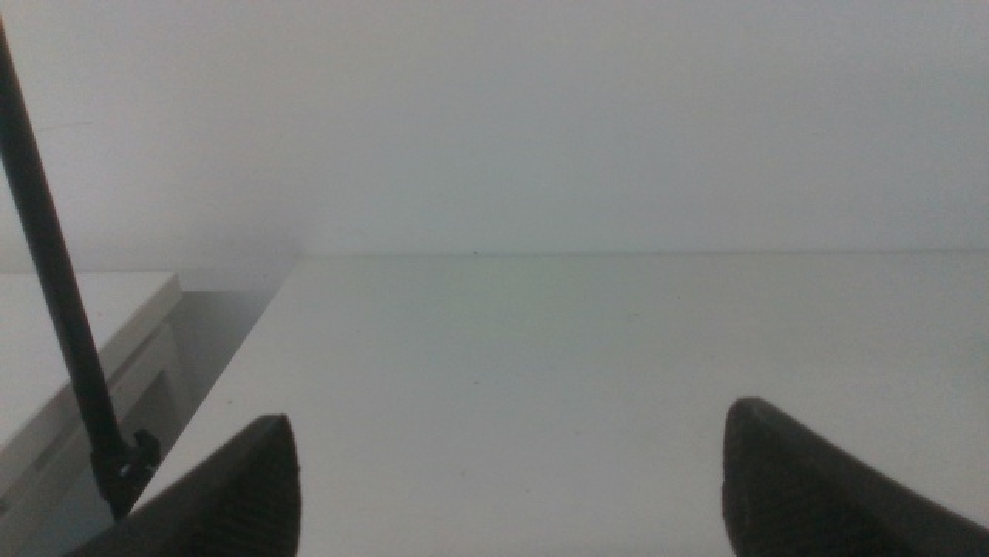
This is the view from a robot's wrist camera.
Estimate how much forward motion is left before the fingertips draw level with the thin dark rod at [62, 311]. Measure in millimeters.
314 millimeters.

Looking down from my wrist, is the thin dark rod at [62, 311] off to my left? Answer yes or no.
Yes.

